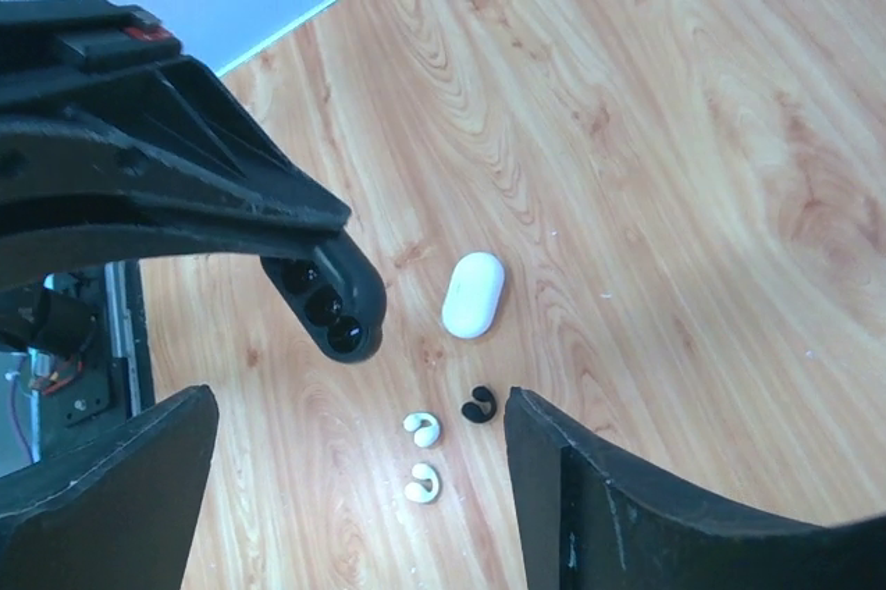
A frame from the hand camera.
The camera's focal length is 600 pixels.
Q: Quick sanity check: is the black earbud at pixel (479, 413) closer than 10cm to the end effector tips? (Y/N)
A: N
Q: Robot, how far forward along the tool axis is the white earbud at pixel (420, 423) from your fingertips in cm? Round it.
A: 15cm
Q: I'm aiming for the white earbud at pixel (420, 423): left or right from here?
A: right
